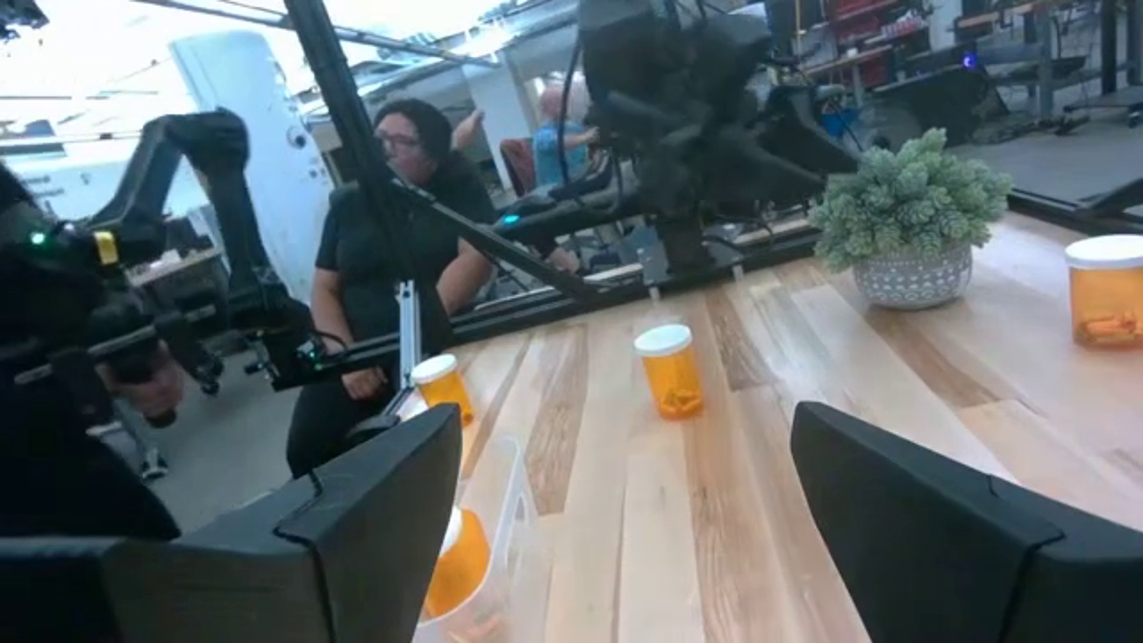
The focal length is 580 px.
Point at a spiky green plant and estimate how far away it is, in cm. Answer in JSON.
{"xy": [918, 204], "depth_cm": 45.3}
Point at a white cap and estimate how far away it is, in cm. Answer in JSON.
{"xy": [665, 340], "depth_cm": 45.2}
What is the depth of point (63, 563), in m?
0.035
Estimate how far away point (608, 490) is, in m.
0.408
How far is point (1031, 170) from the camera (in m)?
3.253
